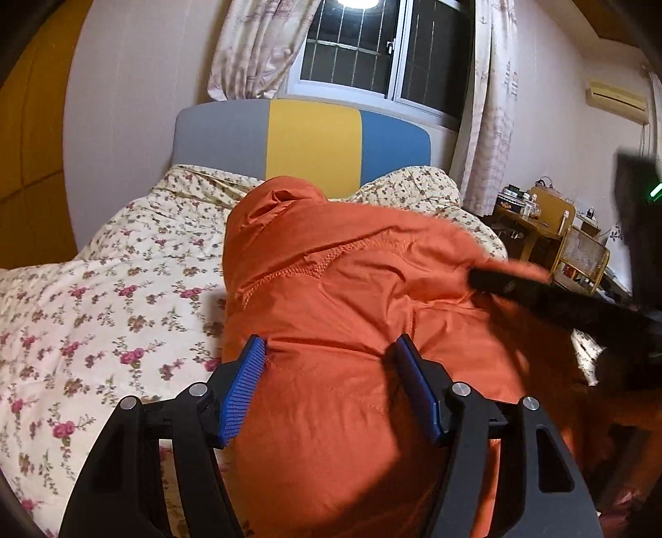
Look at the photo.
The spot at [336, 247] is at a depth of 14.4 centimeters.
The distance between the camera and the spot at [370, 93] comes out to 113.0 centimeters.
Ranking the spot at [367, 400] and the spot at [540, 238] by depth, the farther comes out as the spot at [540, 238].
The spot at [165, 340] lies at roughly 23.1 centimeters from the camera.
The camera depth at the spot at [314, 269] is 14.0 centimeters.
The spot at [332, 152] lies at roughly 91.9 centimeters from the camera.
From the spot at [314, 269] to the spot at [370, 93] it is 142.9 centimeters.
